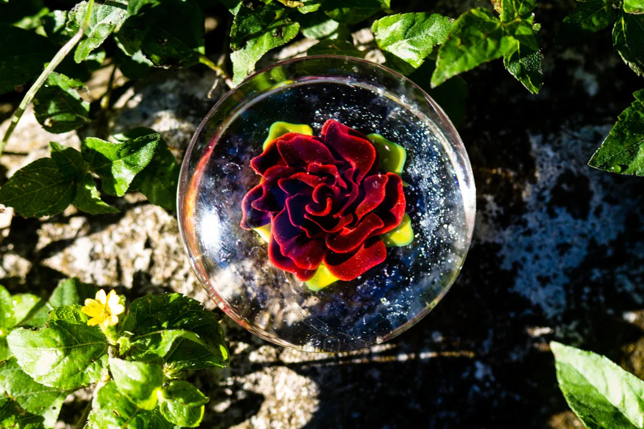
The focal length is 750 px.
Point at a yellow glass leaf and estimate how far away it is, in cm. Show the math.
Location: (284, 129)
Edge pixels: (264, 140), (312, 128)
Apparent size = sqrt((312 - 264)**2 + (140 - 128)**2) = 49 px
True size ~ 1.4 cm
Distance from the camera = focal length * true size / apparent size = 750 * 1.4 / 49 = 21.4 cm
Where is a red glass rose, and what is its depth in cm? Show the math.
Location: (324, 202)
Edge pixels: (263, 153), (385, 251)
Apparent size = sqrt((385 - 263)**2 + (251 - 153)**2) = 156 px
True size ~ 4.1 cm
Distance from the camera = focal length * true size / apparent size = 750 * 4.1 / 156 = 19.7 cm
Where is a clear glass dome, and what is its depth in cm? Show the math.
Location: (322, 285)
Edge pixels: (183, 171), (471, 236)
Apparent size = sqrt((471 - 183)**2 + (236 - 171)**2) = 295 px
True size ~ 8.3 cm
Distance from the camera = focal length * true size / apparent size = 750 * 8.3 / 295 = 21.1 cm
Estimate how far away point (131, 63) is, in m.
0.233
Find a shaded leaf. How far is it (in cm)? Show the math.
Location: (61, 350)
Edge pixels: (9, 347), (106, 353)
Apparent size = sqrt((106 - 9)**2 + (353 - 347)**2) = 97 px
True size ~ 2.5 cm
Distance from the camera = focal length * true size / apparent size = 750 * 2.5 / 97 = 19.3 cm
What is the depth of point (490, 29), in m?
0.189
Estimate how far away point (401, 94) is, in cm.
21.4
